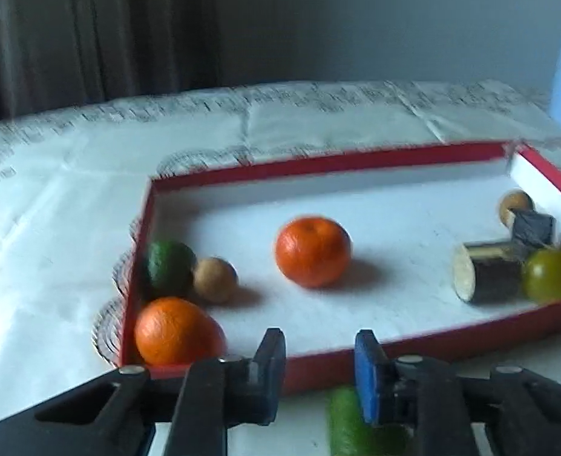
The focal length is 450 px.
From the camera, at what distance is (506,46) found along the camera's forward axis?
101.3 centimetres

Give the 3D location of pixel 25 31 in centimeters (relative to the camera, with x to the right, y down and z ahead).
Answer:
(-47.0, -35.0, 66.6)

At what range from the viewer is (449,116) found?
52.1cm

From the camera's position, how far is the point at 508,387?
82mm

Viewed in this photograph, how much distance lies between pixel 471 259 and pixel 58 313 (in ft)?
0.81

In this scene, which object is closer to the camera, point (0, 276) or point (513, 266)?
point (513, 266)

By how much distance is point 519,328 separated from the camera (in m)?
0.20

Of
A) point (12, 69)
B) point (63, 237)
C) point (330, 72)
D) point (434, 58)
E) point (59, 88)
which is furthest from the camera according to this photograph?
point (330, 72)

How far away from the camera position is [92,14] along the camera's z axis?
81.2 cm

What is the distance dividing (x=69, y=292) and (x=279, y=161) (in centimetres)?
17.9

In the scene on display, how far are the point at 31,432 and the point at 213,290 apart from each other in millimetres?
181

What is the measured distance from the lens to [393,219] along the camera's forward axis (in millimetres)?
322

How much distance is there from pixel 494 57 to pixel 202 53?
838 millimetres

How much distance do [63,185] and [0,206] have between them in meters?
0.07

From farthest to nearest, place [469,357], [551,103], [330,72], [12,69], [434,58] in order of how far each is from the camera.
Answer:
[330,72], [434,58], [12,69], [551,103], [469,357]

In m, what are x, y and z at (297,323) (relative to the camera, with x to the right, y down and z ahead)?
(0.009, 0.051, 0.241)

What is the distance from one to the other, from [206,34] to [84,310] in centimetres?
117.7

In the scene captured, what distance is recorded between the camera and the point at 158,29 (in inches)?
43.53

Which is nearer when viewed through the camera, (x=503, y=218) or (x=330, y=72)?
(x=503, y=218)

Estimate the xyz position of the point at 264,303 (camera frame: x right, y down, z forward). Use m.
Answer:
(-0.009, 0.043, 0.255)

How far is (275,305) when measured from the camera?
0.834ft

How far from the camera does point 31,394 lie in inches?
7.95

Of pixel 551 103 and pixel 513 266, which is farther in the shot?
pixel 551 103
